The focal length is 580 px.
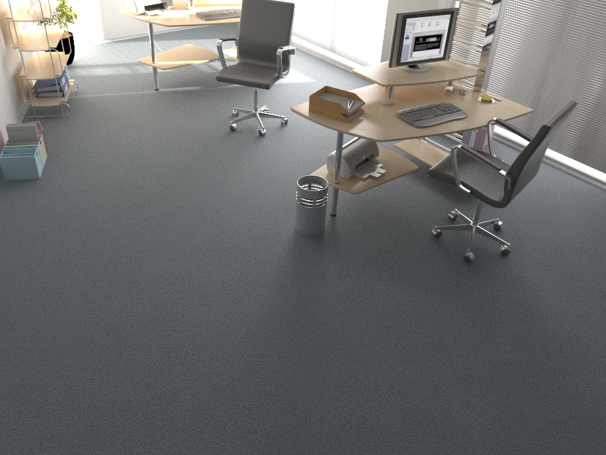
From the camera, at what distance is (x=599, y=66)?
452 cm

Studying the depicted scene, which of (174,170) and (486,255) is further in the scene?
(174,170)

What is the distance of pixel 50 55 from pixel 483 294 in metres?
4.08

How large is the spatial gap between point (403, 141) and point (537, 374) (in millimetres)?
2448

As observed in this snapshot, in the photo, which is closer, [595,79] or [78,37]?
[595,79]

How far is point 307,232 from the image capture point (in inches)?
156

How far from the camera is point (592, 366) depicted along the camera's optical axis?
3.13 metres

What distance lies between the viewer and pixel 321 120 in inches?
150

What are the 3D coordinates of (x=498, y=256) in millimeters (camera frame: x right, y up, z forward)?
(1317, -196, 3904)

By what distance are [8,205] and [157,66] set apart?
2269 millimetres

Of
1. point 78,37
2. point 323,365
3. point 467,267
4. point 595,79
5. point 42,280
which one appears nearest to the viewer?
point 323,365

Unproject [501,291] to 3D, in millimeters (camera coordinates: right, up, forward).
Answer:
(1238, -397, 3609)

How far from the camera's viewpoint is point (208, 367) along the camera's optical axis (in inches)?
118

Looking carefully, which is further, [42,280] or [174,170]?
[174,170]

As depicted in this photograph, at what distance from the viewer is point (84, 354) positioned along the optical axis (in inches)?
119

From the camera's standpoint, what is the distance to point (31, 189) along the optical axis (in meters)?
4.31

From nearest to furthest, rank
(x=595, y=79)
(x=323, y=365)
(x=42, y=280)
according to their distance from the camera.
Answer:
(x=323, y=365), (x=42, y=280), (x=595, y=79)

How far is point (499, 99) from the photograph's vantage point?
4237mm

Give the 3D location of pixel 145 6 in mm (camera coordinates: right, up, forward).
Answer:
(-1538, 2161, 5664)

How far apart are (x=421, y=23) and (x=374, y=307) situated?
6.61ft

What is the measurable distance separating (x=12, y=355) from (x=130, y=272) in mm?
828

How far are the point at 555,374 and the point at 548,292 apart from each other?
2.26ft

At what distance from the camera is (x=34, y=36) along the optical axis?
5.22 m
